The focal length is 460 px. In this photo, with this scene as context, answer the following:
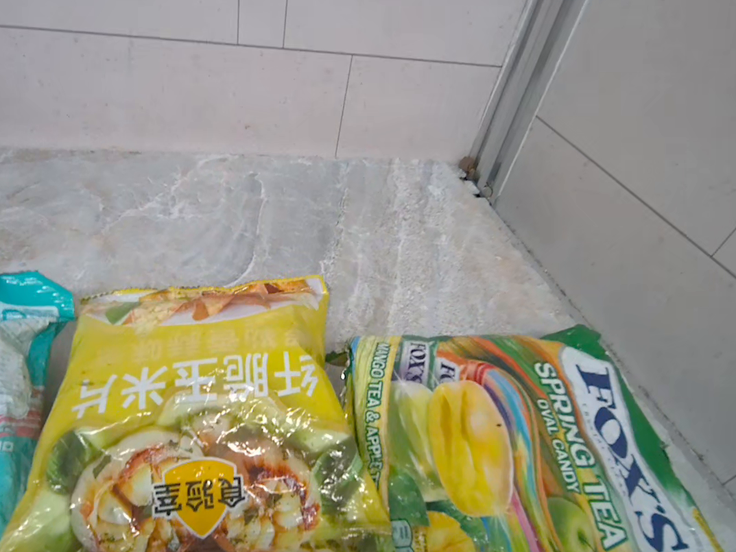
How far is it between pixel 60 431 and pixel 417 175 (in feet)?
1.20

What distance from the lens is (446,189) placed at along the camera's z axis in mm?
440

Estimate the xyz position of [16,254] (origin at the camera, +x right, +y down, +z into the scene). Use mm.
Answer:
(-219, -14, 258)

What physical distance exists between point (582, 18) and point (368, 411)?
1.113 feet

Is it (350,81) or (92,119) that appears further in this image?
(350,81)

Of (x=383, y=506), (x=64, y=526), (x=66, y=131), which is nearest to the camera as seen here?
(x=64, y=526)

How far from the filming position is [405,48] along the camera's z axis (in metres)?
0.45

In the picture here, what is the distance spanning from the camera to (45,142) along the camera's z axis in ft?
1.21

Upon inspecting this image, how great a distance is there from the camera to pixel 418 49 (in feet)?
1.48

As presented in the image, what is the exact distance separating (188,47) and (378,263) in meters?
0.23

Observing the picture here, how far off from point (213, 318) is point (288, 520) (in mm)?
83

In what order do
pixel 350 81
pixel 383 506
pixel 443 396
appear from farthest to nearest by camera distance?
pixel 350 81 > pixel 443 396 > pixel 383 506

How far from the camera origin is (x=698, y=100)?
32.5cm

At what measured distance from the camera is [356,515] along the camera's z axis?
154 millimetres

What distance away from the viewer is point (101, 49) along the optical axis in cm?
35.3

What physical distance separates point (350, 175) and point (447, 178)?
0.308ft

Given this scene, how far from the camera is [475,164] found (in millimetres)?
503

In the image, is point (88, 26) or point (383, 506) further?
point (88, 26)

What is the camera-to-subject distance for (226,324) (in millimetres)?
185

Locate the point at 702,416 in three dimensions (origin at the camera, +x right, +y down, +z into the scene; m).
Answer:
(0.204, 0.084, 0.317)

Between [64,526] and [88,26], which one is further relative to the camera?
[88,26]

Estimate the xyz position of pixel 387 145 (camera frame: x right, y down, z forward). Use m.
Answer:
(0.015, -0.120, 0.490)

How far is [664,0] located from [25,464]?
0.43 metres
